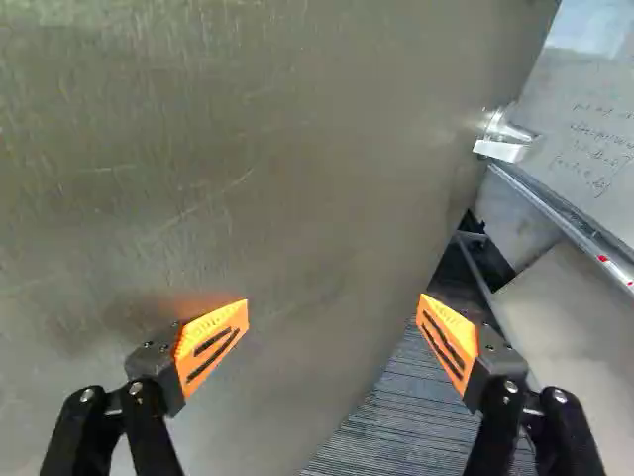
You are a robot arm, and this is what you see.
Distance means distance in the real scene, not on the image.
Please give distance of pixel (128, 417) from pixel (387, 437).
1.026 metres
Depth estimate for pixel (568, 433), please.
0.083 metres
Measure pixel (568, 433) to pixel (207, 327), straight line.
0.172 metres
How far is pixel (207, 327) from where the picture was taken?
0.140 metres
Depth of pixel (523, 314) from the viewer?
1.161 metres
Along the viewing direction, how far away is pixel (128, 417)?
0.090 metres
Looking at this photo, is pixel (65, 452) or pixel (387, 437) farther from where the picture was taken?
Pixel (387, 437)
